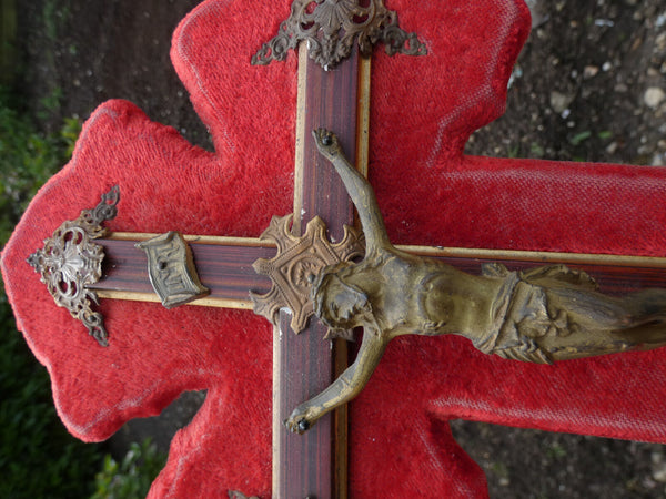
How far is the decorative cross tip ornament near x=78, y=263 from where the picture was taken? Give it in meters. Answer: Roughly 0.258 meters from the viewpoint.
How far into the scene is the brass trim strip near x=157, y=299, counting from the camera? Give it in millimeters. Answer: Looks like 254 millimeters.
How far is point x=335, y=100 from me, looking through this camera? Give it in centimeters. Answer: Around 25.0 centimeters.
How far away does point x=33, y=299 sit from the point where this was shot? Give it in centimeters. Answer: 28.0 centimeters or so.
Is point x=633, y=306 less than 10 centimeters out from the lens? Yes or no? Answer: No.
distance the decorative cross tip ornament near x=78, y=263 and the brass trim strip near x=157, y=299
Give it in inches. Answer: approx 1.3 inches
